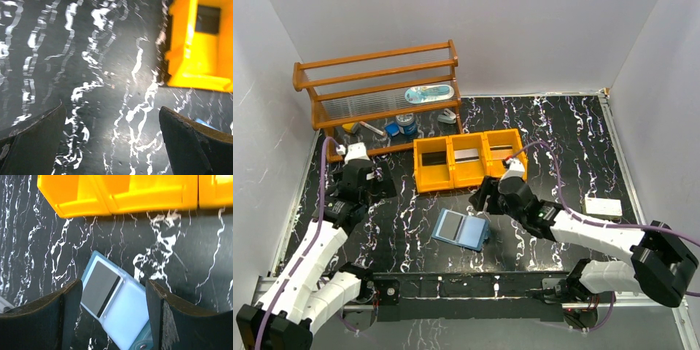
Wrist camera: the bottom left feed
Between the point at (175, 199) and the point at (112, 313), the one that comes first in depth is the point at (175, 199).
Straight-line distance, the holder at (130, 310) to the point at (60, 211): 21 cm.
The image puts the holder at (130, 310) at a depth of 24 cm.
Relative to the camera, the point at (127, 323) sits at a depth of 24 cm.
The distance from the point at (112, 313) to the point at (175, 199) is 19 cm.
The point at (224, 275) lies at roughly 18 cm from the camera.
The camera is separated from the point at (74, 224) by 33 cm.
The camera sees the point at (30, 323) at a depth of 6 cm.
